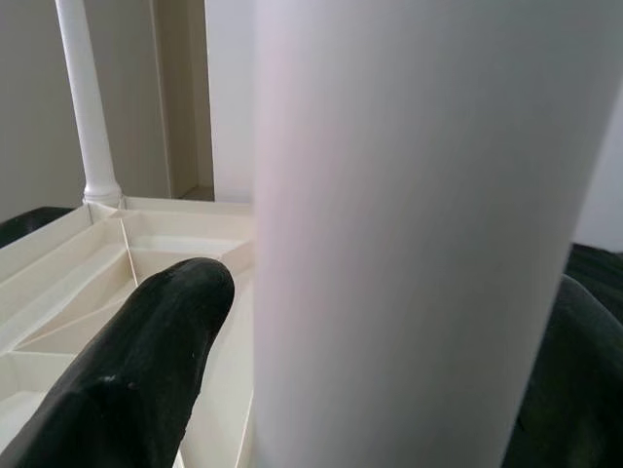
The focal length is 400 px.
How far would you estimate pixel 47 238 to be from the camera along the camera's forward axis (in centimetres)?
43.5

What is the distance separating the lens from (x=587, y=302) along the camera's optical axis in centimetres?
7.4

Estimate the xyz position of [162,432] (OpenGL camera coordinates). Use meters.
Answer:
(-0.024, -0.033, -0.064)

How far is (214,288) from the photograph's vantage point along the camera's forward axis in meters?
0.09

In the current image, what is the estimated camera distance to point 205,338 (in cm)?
8.0

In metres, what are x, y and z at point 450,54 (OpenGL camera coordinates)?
(0.026, 0.032, -0.073)

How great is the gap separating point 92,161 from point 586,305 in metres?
0.59

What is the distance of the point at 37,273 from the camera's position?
371 mm

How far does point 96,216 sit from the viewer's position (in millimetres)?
515

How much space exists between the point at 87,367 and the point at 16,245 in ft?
1.43

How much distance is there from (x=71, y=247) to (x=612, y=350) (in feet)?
1.56

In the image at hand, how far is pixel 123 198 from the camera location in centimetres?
55.0

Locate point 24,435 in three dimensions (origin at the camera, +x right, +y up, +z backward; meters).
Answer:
(-0.041, -0.030, -0.057)

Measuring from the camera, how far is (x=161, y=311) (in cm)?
6.9

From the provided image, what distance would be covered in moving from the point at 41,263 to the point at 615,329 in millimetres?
445

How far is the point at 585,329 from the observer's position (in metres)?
0.07
